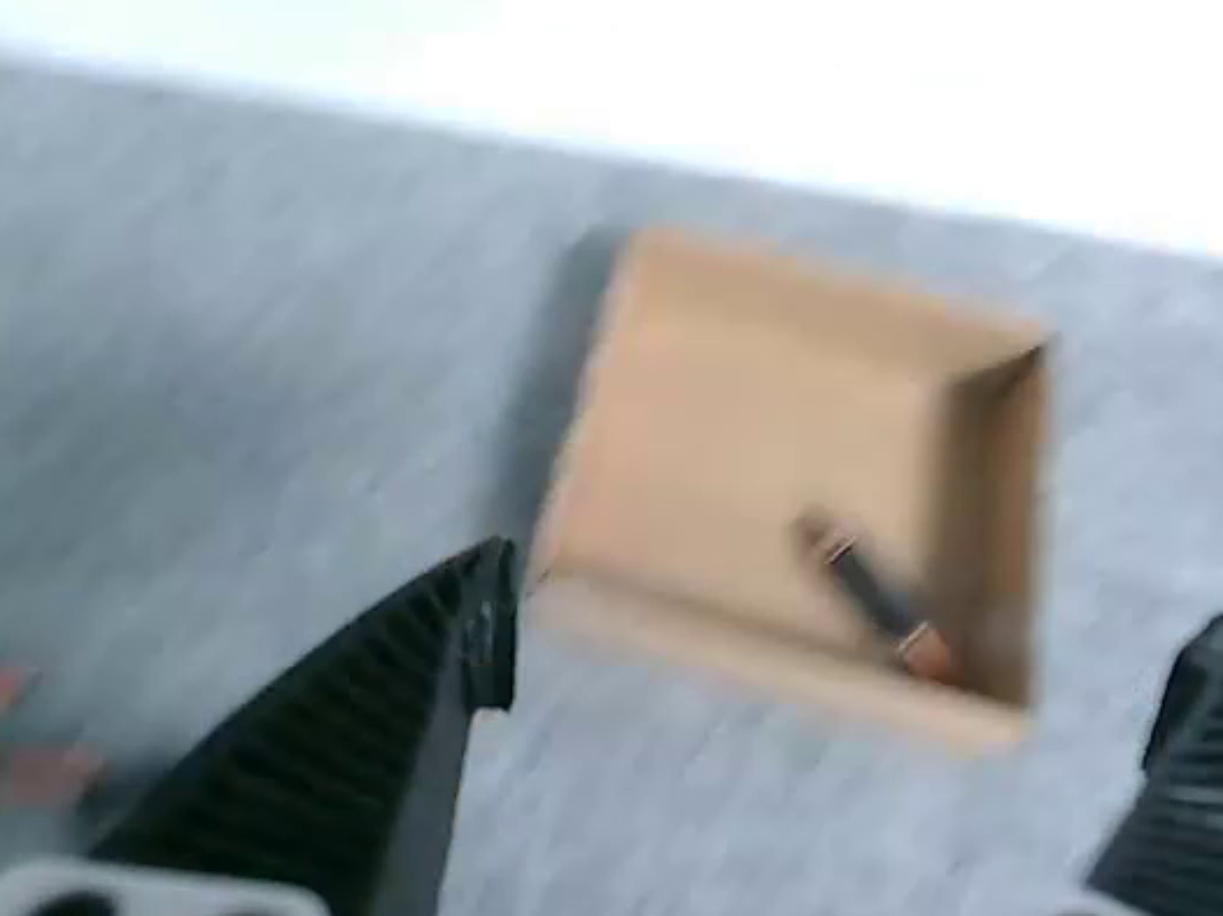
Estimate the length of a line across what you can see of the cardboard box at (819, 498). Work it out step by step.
Physical size ≈ 15.1 cm
Edges: (765, 685), (881, 285)
Size in the image = √((881 - 765)² + (685 - 285)²) = 416 px
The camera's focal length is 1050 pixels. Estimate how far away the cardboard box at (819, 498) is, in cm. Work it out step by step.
Distance from the camera = focal length × physical size / size in the image = 1050 × 15.1 / 416 = 38.1 cm
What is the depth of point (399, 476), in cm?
38.8
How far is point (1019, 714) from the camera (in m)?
0.320
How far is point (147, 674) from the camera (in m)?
0.348
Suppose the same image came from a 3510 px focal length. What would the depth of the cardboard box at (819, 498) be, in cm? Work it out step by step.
Distance from the camera = focal length × physical size / size in the image = 3510 × 15.1 / 416 = 127.4 cm
